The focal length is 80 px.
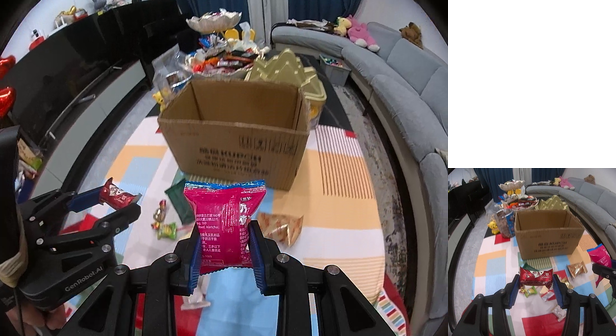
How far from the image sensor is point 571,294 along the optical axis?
0.217 ft

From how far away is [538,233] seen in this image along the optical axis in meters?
0.22

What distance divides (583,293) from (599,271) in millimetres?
211

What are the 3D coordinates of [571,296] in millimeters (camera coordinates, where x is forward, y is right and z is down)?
(63, 39, 44)

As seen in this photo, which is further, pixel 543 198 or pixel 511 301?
pixel 543 198

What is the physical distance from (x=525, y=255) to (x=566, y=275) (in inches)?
7.18

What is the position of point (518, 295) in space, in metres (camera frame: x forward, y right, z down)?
(0.254, -0.050, 0.158)

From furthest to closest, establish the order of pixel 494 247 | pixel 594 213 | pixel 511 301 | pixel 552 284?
pixel 594 213 → pixel 494 247 → pixel 552 284 → pixel 511 301

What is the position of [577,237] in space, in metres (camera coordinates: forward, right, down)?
(0.241, 0.159, -0.053)

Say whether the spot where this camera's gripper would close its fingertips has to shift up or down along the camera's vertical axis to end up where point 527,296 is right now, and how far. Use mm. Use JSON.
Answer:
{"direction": "down", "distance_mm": 115}

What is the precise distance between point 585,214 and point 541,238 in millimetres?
1143

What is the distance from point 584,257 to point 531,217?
1.039 ft

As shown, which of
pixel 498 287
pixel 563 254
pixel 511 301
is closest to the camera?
pixel 511 301

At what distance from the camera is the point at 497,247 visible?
15.58 inches

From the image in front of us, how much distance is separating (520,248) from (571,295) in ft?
0.73

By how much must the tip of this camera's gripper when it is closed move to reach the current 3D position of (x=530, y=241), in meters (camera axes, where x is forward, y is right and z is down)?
(0.112, -0.010, -0.074)

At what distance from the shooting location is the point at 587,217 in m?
0.88

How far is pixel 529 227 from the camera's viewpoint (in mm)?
366

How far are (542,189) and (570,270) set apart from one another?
186.6 centimetres

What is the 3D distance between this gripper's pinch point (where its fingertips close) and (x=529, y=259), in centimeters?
21.0

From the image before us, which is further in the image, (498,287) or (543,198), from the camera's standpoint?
(543,198)

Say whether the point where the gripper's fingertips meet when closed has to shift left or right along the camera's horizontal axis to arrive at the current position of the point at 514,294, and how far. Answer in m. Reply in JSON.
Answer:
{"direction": "left", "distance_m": 0.027}

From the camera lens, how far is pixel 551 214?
1.049ft

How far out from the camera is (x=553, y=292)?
0.24m

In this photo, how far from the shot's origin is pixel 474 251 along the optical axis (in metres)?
0.95

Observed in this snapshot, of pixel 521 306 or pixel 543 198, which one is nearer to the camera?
pixel 521 306

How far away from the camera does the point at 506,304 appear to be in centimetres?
5.9
